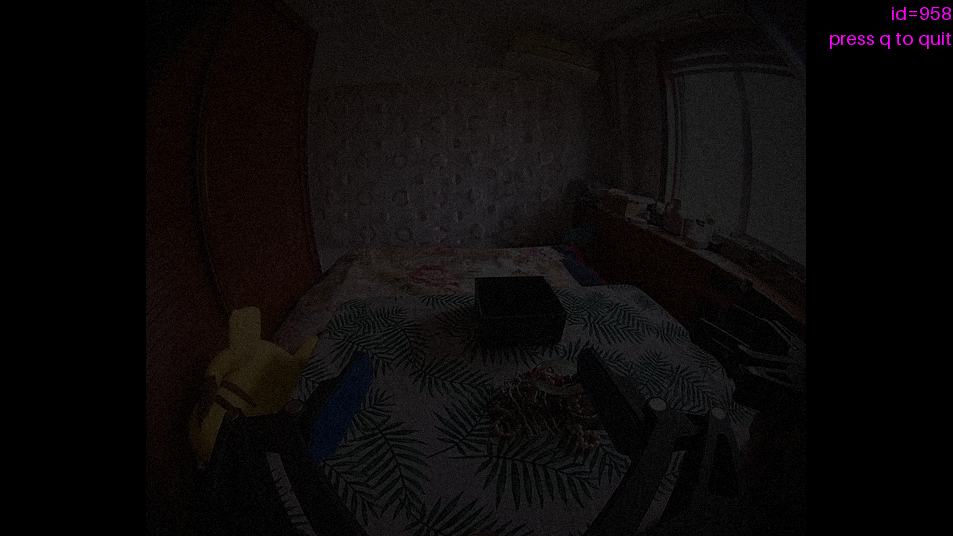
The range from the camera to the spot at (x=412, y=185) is 6.5 ft.
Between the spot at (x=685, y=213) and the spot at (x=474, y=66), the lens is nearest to the spot at (x=685, y=213).
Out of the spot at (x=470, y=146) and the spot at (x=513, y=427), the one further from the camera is the spot at (x=470, y=146).
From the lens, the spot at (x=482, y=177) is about 6.7 ft away.
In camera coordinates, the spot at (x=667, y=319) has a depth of 1.3 ft.
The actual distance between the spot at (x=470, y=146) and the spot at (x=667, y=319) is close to 6.5 ft.
